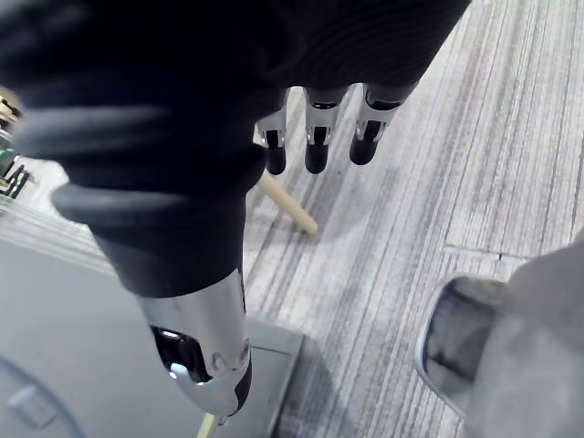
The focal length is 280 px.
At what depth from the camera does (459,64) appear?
469 millimetres

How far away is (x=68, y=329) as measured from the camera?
0.606 ft

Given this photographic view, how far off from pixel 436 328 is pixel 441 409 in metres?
0.244

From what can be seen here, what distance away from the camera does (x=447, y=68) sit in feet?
1.574

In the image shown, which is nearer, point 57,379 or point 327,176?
point 57,379

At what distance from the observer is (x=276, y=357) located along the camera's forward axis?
0.343m

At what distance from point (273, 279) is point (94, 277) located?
32.4cm

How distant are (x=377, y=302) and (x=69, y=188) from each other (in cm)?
37.7

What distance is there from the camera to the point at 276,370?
0.346 m

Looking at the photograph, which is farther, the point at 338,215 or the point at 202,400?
the point at 338,215

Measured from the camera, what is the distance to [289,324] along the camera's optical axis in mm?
431

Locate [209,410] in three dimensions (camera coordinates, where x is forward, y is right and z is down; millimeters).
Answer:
(66, -18, 43)

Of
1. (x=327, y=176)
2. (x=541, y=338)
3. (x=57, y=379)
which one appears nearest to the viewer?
(x=541, y=338)

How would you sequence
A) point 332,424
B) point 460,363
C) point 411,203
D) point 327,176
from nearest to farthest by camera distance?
point 460,363, point 332,424, point 411,203, point 327,176

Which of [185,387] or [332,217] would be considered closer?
[185,387]

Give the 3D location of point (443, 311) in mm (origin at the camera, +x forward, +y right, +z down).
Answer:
(117, 68, 35)

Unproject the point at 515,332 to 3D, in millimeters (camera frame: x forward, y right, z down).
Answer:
(96, 81, 36)

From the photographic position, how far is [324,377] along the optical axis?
1.204 feet

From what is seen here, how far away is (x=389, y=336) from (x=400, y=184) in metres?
0.226

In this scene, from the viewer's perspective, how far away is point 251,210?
620 millimetres

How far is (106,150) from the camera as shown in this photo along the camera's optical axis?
40 millimetres

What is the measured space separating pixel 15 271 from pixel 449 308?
9.17 inches

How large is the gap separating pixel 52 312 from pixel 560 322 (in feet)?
0.832
